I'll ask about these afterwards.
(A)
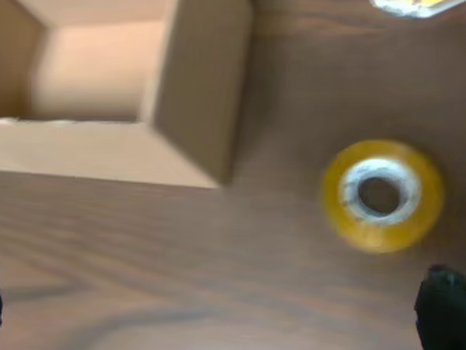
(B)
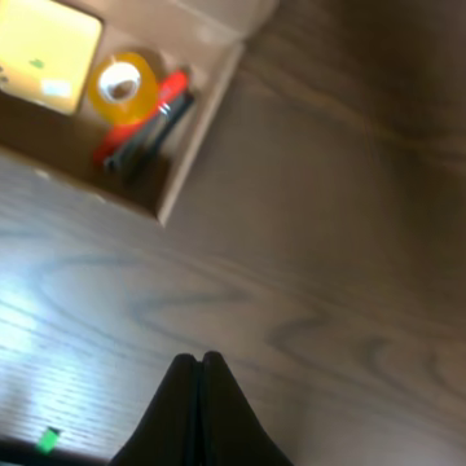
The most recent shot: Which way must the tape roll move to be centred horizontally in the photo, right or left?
Right.
